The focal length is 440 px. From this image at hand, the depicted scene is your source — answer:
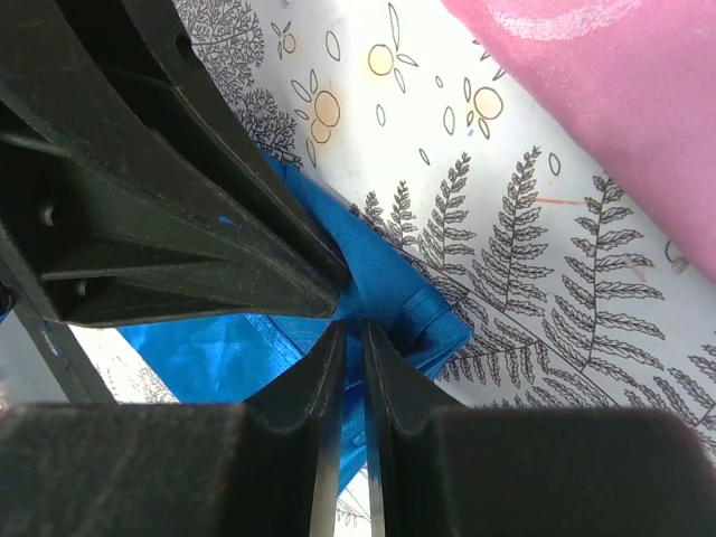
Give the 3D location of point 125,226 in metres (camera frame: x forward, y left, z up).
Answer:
(0.111, 0.059, 0.012)

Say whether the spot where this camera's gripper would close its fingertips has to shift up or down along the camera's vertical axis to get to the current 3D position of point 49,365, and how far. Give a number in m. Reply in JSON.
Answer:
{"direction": "down", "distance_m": 0.077}

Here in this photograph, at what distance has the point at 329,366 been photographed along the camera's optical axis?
0.104 metres

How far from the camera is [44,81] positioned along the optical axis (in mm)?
73

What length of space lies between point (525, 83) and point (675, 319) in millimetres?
63

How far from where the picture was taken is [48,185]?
10.2 cm

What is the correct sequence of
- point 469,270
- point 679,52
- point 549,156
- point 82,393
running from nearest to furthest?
point 679,52 < point 549,156 < point 469,270 < point 82,393

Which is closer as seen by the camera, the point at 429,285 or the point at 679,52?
the point at 679,52

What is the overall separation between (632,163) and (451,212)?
46mm

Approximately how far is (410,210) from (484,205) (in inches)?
0.92

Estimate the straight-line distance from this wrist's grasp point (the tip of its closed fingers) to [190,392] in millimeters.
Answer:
138

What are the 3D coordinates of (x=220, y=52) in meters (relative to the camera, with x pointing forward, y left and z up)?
(0.158, 0.050, 0.080)

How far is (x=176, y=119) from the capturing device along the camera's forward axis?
0.355ft

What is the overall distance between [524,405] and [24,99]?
138 mm

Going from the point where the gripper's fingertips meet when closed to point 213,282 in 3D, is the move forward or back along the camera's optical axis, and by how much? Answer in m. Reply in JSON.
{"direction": "back", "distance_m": 0.022}

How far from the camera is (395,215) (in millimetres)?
135

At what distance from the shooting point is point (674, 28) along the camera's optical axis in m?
0.079

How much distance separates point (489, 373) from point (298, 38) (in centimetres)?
11.9

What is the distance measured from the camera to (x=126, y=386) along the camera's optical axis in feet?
1.081

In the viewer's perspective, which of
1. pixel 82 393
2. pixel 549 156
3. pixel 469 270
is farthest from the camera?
pixel 82 393

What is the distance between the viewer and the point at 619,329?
10.6 cm

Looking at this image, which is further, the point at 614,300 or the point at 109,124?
the point at 614,300

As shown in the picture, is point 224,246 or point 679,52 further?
point 224,246

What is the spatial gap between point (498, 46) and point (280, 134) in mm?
83

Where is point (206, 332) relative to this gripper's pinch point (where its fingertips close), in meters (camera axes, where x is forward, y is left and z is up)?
(0.072, 0.075, -0.011)

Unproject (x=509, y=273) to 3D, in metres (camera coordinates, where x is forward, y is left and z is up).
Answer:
(0.119, -0.041, 0.000)

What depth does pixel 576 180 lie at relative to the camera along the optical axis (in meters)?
0.102
